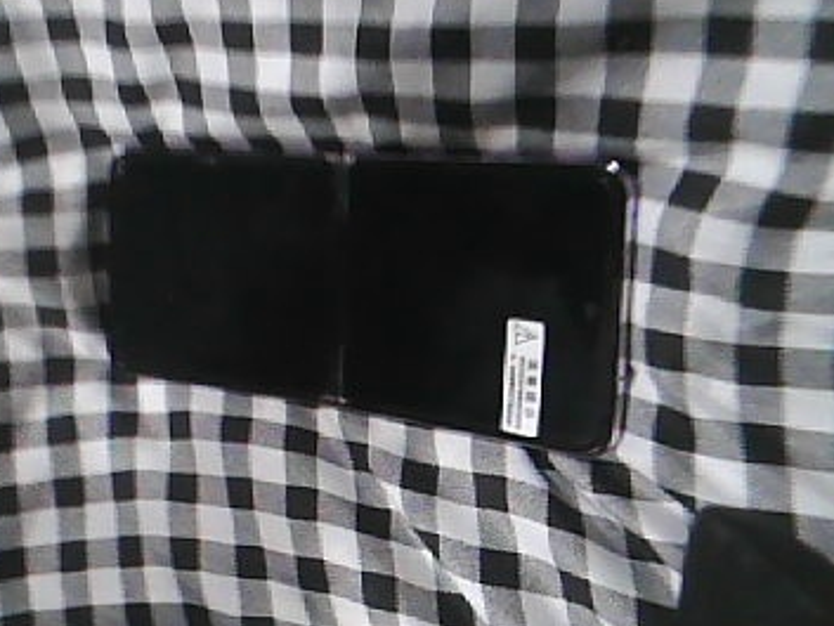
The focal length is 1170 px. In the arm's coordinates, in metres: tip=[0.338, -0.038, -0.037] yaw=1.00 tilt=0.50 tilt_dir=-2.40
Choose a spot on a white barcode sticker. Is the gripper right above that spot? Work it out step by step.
White barcode sticker: pixel (520, 372)
Spot straight below the gripper: (632, 265)
Gap right in the picture ≈ -0.025 m
Gap up in the picture ≈ -0.031 m
Picture right, in the arm's axes = (cos(yaw), sin(yaw)) = (cos(1.00), sin(1.00)) = (0.540, 0.841)
Picture up, in the arm's axes = (-sin(yaw), cos(yaw)) = (-0.841, 0.540)
Move = gap right · picture right + gap up · picture up = -0.025 · (0.540, 0.841) + (-0.031) · (-0.841, 0.540) = (0.013, -0.038) m
New position = tip + move = (0.338, -0.038) + (0.013, -0.038) = (0.351, -0.076) m
Length of the move = √(0.013² + (-0.038)²) = 0.040 m
Lined up (within 0.02 m)? 0.040 ≥ 0.02, so no
